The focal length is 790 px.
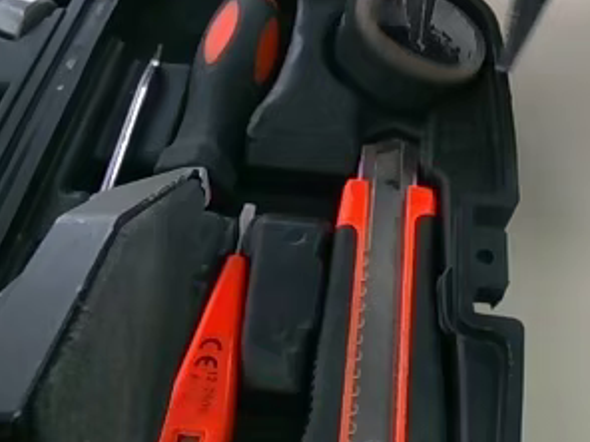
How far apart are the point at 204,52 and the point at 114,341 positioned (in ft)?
0.663

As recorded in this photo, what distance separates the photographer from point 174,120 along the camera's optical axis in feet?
0.851

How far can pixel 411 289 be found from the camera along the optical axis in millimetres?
217

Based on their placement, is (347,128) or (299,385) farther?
(347,128)

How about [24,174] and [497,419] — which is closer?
[497,419]

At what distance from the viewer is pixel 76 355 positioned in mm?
69

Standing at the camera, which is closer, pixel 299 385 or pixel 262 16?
pixel 299 385

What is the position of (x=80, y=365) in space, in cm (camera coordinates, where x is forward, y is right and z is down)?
(7.0, -1.8, 1.2)

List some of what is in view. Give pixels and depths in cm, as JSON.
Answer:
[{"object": "grey tape roll", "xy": [409, 42], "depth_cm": 25.8}]

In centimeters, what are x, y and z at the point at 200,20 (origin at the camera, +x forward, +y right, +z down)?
(29.1, -3.4, -7.4)

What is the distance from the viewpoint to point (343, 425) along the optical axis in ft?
0.646

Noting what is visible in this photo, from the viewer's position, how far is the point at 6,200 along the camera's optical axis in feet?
0.757

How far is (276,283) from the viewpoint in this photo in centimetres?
21.7

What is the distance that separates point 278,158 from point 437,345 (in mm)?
78

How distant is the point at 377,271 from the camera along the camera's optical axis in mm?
220

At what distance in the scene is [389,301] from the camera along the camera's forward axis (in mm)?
215

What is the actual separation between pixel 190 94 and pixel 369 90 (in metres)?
0.058

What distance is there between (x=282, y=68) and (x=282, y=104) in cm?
2.1
